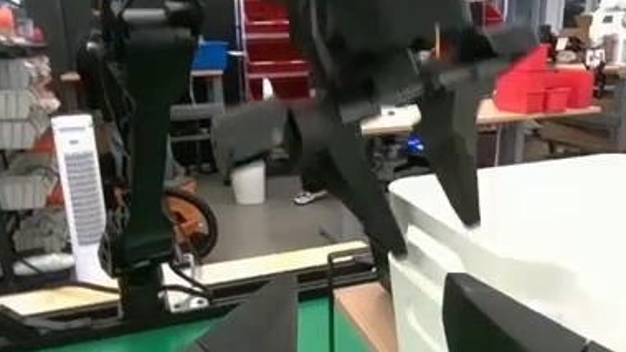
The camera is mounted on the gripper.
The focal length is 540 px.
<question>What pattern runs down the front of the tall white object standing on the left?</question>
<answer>A slatted, grille-like pattern</answer>
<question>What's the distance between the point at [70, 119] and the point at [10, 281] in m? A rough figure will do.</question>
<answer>I'd say 0.8 metres.</answer>
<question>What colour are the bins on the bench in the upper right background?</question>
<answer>Red</answer>
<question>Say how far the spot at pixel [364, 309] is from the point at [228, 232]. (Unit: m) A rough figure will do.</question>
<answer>Roughly 2.8 metres.</answer>
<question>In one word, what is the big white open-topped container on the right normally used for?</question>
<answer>Storage</answer>
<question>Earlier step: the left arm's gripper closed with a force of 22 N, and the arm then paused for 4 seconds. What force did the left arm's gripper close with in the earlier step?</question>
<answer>The left arm's gripper closed with a force of 22 N.</answer>
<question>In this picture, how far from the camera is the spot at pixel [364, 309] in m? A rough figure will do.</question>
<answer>The spot at pixel [364, 309] sits about 0.4 metres away.</answer>
